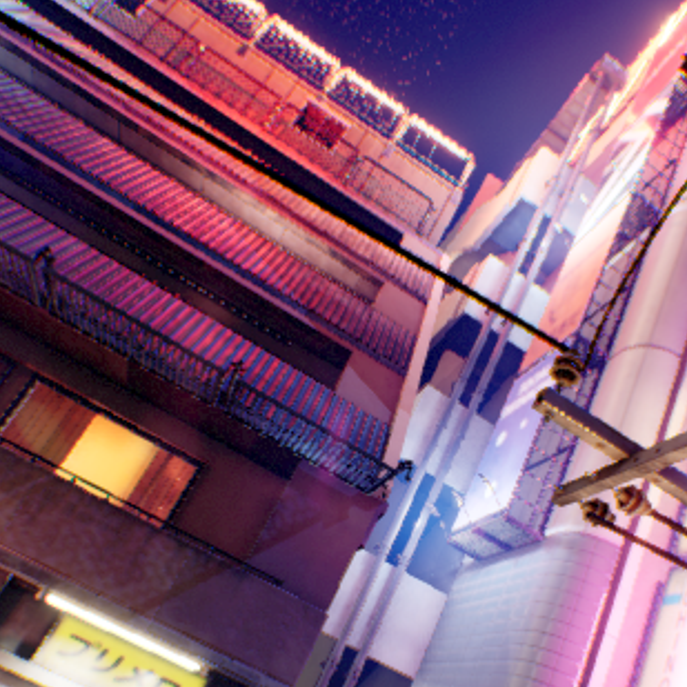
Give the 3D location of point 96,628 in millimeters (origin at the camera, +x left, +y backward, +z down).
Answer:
(3262, -9258, 3807)

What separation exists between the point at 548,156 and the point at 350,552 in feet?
54.4

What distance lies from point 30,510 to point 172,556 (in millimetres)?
1748

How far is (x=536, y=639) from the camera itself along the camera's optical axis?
36.7ft

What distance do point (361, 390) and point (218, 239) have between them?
13.3 ft

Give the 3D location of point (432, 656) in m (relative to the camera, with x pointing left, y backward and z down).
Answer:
(-1.94, -14.52, 6.89)

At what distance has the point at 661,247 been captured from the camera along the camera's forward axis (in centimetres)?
1629

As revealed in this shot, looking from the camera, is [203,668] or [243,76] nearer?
[203,668]

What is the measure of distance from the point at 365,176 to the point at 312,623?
50.0 feet

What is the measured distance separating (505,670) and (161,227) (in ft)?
32.2

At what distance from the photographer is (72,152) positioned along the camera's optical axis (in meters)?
13.9

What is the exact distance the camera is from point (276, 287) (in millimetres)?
13746

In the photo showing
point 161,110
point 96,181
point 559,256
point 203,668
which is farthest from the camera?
point 559,256

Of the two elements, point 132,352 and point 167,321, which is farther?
point 167,321

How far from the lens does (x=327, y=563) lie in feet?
31.7

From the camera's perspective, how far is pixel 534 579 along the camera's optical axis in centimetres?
1228

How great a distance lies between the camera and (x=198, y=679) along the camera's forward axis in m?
9.28

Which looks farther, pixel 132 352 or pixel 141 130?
pixel 141 130

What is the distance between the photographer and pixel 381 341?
1421 cm

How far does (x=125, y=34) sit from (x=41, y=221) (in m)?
10.3

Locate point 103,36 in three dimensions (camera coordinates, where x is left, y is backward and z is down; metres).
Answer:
(5.69, -19.95, -7.15)

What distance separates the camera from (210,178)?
16.9m

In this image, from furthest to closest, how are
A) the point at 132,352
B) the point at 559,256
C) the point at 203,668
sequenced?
1. the point at 559,256
2. the point at 132,352
3. the point at 203,668
